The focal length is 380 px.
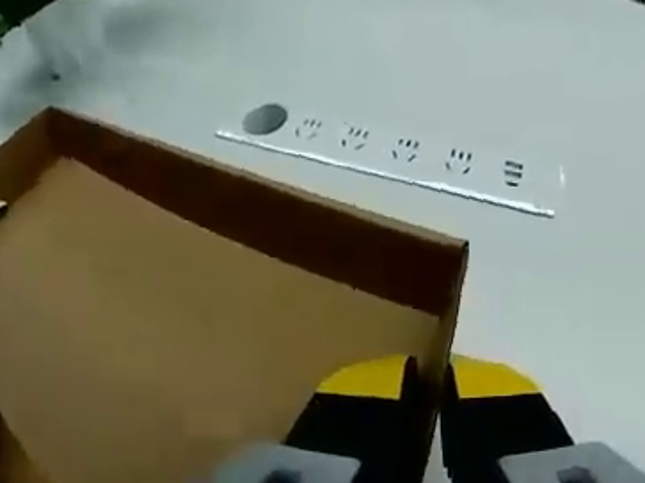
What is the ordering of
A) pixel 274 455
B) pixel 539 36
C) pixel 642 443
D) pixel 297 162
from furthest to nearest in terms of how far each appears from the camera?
pixel 539 36 > pixel 297 162 > pixel 642 443 > pixel 274 455

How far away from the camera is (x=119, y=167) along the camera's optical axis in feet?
0.66

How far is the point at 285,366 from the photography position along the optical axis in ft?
0.49

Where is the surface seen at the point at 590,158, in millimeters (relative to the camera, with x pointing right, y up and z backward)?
(221, 65, -248)

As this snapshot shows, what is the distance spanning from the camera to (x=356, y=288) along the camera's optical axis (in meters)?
0.16

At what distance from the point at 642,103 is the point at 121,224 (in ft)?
1.59

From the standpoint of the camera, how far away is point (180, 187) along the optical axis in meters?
0.18

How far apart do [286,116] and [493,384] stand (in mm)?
289

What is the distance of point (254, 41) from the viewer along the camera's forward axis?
1.342 feet

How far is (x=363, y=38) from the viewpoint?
381mm

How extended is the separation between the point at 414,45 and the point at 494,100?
12.3 centimetres

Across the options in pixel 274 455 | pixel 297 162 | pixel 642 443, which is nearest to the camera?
pixel 274 455

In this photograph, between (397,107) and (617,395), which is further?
(397,107)

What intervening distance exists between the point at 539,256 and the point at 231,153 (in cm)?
25.2

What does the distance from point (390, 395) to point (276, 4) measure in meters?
0.54

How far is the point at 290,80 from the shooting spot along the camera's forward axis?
13.83 inches

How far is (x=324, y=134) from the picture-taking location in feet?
0.99

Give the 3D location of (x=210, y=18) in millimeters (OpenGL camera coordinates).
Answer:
(-188, 319, -475)

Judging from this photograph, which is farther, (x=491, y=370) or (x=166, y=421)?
(x=166, y=421)

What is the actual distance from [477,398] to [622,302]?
18.4 centimetres

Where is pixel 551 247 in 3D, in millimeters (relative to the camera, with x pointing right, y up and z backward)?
(151, -8, -217)

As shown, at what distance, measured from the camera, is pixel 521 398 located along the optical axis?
0.08 meters

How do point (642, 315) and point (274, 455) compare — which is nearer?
point (274, 455)
